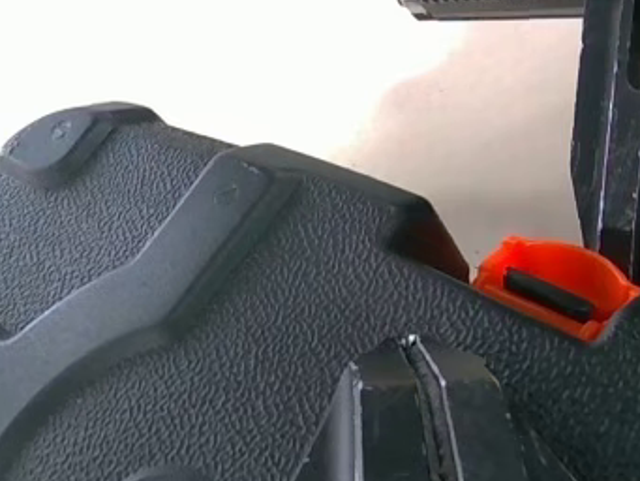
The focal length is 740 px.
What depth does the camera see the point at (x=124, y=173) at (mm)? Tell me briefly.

In this image, the depth of the point at (x=124, y=173) is roughly 151 millimetres.

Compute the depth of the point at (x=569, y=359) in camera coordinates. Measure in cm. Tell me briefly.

The camera is separated from the point at (x=569, y=359) by 10.0 centimetres.

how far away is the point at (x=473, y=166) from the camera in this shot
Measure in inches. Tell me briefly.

Measured from the camera, the point at (x=473, y=166) is 7.5 inches away.

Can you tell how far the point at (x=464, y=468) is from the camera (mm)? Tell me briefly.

Seen from the camera, the point at (x=464, y=468) lies at a depth of 64 millimetres.

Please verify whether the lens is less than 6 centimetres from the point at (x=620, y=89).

No

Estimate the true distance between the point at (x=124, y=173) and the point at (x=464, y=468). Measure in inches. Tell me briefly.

The point at (x=464, y=468) lies at a distance from the point at (x=124, y=173) of about 4.2 inches.

